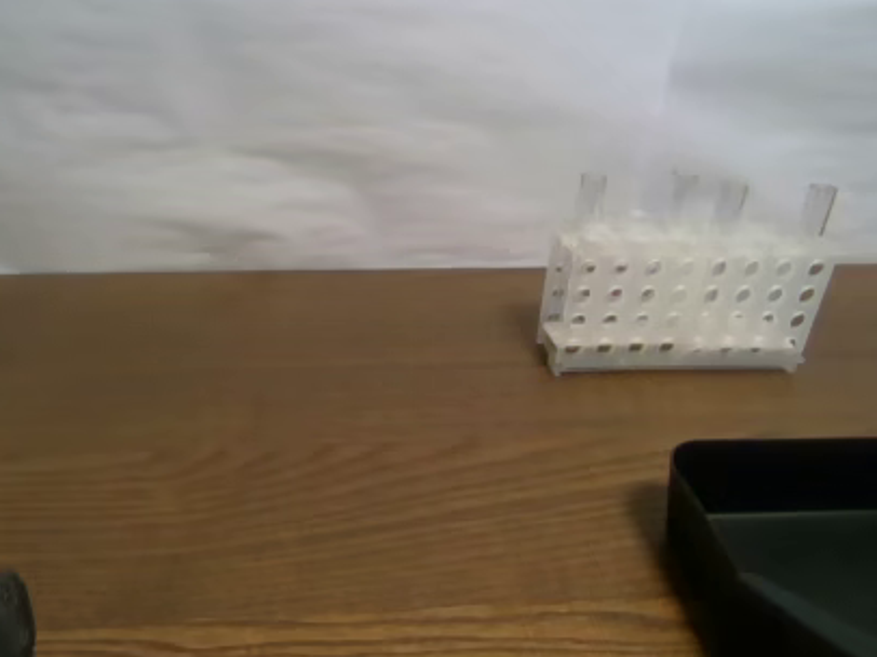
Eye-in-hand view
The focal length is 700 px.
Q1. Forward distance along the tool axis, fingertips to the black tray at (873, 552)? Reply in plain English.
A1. The remaining forward travel before the fingers are even with the black tray at (873, 552) is 20.1 centimetres.

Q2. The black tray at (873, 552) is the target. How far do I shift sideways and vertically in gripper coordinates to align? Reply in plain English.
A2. The alignment correction needed for the black tray at (873, 552) in the gripper's frame is 24.5 centimetres to the right and 16.4 centimetres down.

